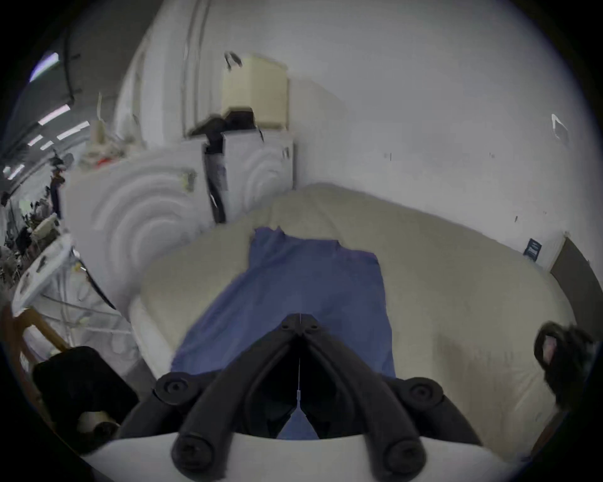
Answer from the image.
Prompt: What is the depth value of point <232, 320>? Answer in metres.
Response: ~0.313 metres

Prompt: Need depth of point <247, 313> from the camera. Answer in metres.
Response: ~0.328 metres

Prompt: If I drew a straight line from point <244, 124> to point <366, 166>, how long would it be? Answer in metres.
Response: ~0.735 metres

Prompt: What's the range from the camera to point <456, 231>? Answer in metres.
Response: ~0.693 metres

Prompt: nearer the camera? point <178, 220> or point <244, 124>
Response: Point <178, 220>

Prompt: Ranking point <158, 237> and point <366, 166> by distance from the camera, which comes out farther?
Response: Point <366, 166>

Prompt: Distance, point <158, 237> to point <247, 313>? Answer in metres.
Response: ~0.442 metres

